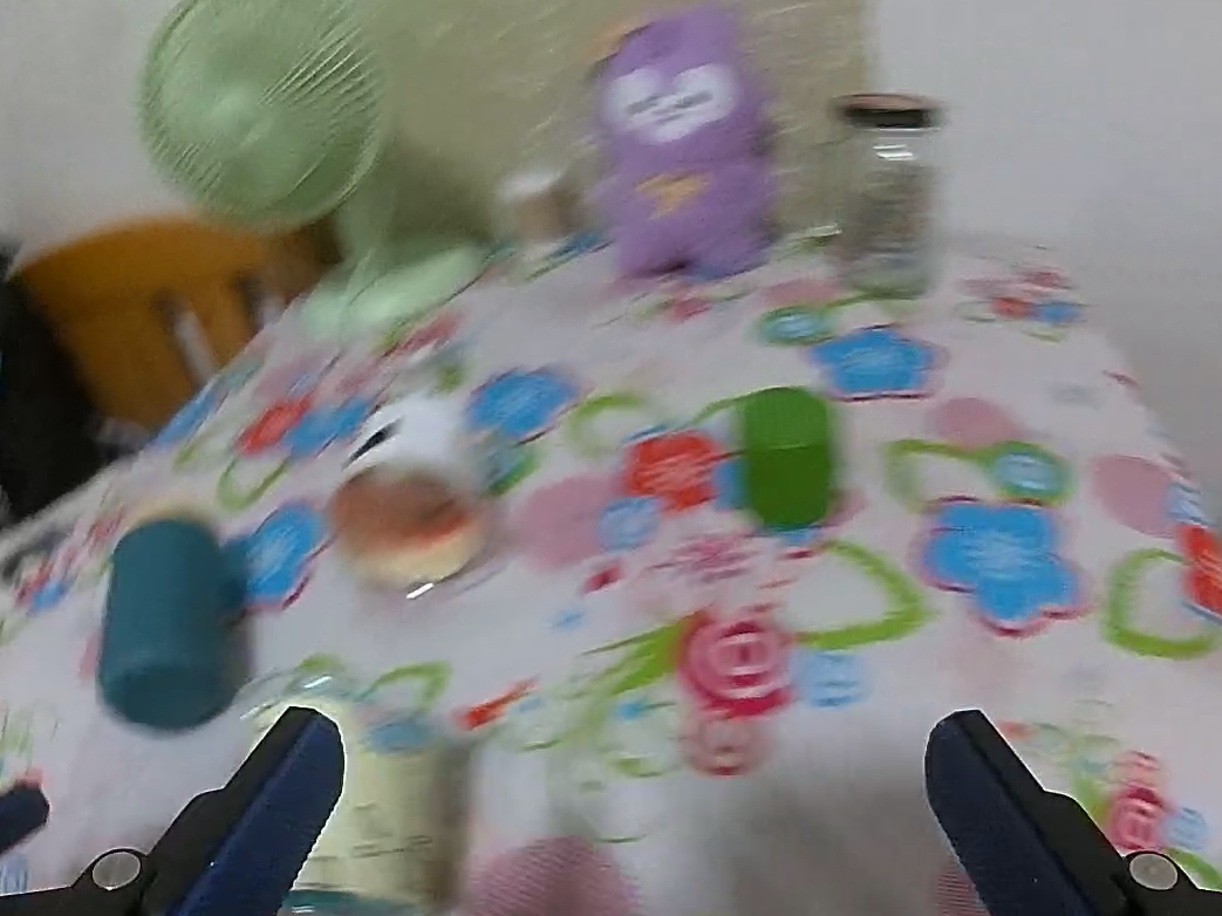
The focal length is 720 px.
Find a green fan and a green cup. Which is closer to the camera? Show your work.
Green fan: at (264, 77), depth ≈ 39.3 cm
Green cup: at (785, 437), depth ≈ 30.2 cm
Compare the depths: 30.2 < 39.3
Closer to the camera: green cup
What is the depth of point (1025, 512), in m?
0.31
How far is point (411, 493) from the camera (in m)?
0.37
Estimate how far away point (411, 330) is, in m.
0.55
